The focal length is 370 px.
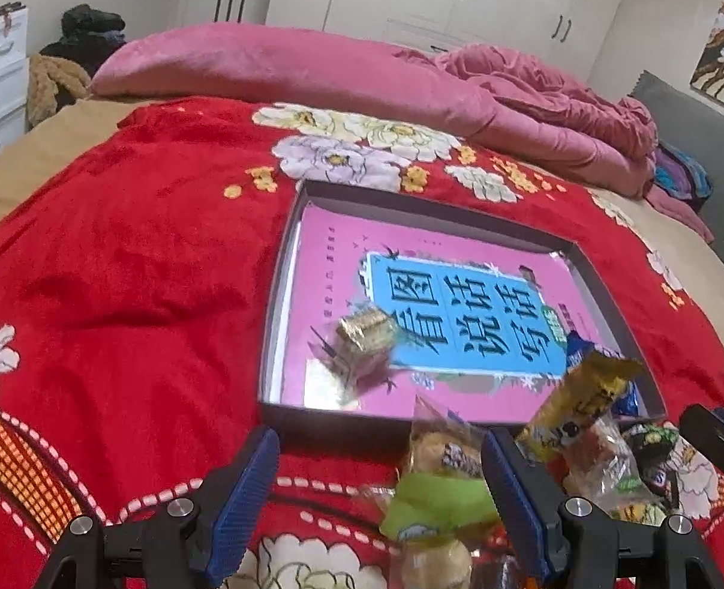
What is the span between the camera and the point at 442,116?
0.61 meters

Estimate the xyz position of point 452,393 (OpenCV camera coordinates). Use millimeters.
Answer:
(57, 62, 223)

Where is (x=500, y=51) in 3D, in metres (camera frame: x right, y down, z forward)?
(0.381, -0.721, 0.853)

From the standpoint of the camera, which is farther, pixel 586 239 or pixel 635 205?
pixel 635 205

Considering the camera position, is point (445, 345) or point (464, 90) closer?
point (445, 345)

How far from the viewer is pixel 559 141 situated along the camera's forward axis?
67.5 cm

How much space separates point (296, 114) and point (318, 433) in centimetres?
47.2

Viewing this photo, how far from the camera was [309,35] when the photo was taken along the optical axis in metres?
0.59

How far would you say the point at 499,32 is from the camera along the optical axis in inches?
78.63

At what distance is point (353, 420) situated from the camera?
0.550 ft

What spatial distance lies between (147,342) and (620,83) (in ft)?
9.80

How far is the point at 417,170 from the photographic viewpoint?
1.325 ft

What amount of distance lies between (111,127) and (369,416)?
577mm

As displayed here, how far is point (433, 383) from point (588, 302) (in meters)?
0.22

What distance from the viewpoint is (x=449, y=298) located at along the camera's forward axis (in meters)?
0.29

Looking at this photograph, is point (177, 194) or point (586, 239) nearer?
point (177, 194)

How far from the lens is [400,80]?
1.979 ft

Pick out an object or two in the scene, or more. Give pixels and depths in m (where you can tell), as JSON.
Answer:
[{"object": "shallow grey box", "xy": [283, 262]}, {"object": "gold-wrapped candy", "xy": [364, 332], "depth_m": 0.209}, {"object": "green-wrapped snack", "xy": [433, 510], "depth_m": 0.123}, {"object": "yellow packet", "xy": [576, 404], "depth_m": 0.148}]
